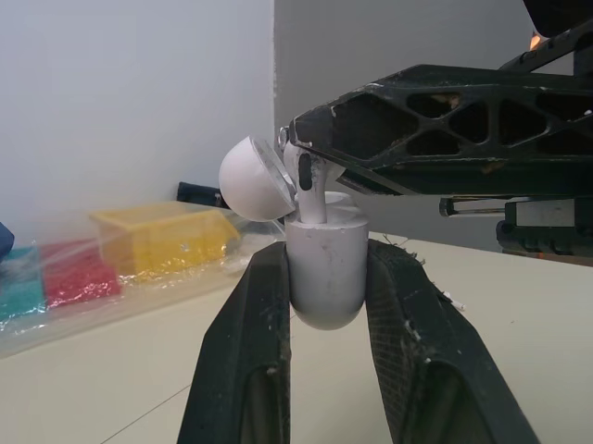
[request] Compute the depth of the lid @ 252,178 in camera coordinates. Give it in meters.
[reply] 0.080
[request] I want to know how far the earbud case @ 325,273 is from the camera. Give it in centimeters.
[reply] 8.1
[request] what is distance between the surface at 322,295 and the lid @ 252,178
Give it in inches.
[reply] 1.2
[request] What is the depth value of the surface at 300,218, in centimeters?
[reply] 8.2
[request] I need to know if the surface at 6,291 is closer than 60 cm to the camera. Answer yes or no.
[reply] Yes
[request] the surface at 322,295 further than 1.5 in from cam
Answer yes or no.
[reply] Yes
